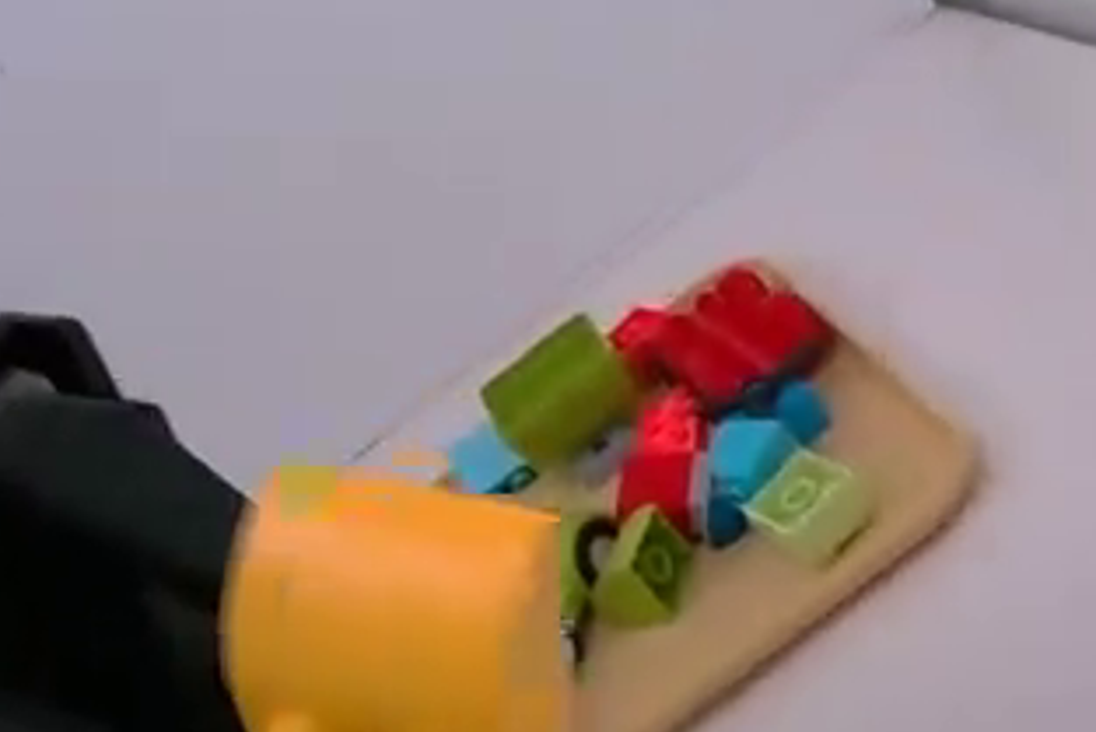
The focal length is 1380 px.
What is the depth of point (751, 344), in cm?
58.2
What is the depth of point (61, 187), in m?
0.686
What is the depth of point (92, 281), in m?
0.706
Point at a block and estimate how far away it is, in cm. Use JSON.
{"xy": [817, 502], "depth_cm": 47.9}
